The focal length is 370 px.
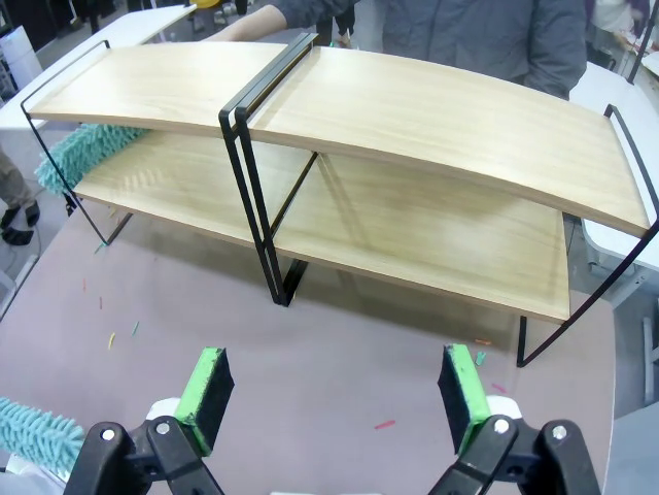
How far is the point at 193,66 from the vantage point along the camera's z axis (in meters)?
0.418

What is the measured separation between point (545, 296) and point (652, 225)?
0.186 m

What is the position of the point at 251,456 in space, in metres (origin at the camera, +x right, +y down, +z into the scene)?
(-0.110, 0.283, 0.466)

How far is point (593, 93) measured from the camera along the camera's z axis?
1.050m

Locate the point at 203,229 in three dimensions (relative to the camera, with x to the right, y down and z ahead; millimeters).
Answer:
(-175, -36, 495)

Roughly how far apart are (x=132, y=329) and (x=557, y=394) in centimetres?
72.1

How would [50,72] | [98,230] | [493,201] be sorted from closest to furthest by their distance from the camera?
[493,201] < [98,230] < [50,72]

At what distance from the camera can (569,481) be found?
0.064 meters

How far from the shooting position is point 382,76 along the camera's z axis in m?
0.375

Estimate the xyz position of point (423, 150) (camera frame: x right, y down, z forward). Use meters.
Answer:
(0.079, -0.089, 0.300)

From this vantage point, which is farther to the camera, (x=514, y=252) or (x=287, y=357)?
(x=287, y=357)

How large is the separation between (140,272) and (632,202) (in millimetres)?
756

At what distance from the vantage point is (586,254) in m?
1.849

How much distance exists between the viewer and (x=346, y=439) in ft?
1.571

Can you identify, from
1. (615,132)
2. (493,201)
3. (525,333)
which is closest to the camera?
(615,132)

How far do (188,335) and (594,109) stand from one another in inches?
53.88

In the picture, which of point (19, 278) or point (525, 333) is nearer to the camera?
point (525, 333)

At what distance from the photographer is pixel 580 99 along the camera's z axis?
1012mm

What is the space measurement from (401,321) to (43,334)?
2.223 feet

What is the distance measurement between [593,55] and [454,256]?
2.679 m

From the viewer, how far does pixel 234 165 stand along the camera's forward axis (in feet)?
1.173

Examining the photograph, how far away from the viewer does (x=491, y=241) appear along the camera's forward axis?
467 millimetres

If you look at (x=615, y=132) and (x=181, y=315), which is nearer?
(x=615, y=132)
